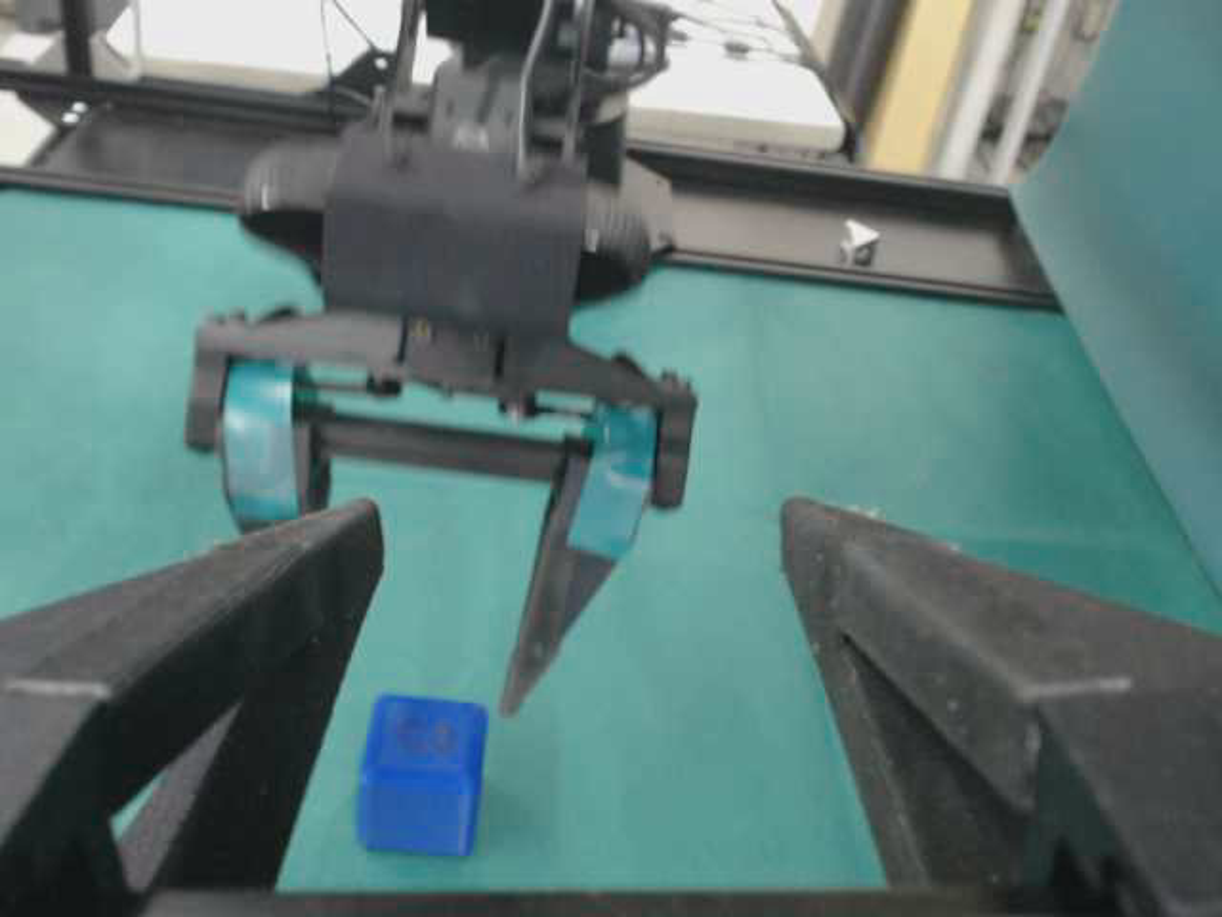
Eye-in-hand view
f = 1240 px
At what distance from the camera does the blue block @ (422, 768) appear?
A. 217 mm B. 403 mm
B. 403 mm
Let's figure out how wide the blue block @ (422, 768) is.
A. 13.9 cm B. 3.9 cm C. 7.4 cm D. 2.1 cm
B. 3.9 cm
